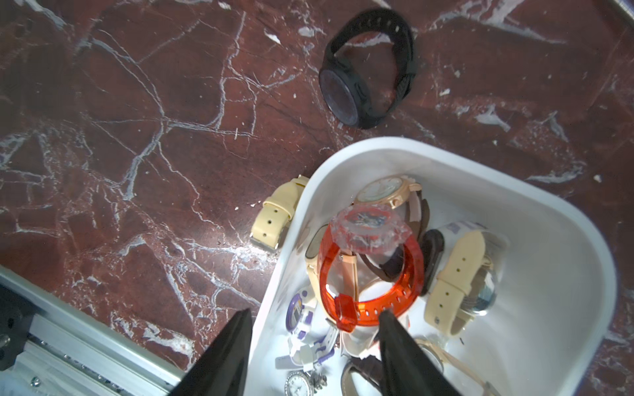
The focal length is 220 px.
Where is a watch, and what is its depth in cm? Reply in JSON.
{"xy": [344, 88], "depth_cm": 14.1}
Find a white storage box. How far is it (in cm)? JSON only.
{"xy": [529, 347], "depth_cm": 13.4}
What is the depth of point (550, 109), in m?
0.163
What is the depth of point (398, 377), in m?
0.076
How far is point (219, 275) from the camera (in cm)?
20.4
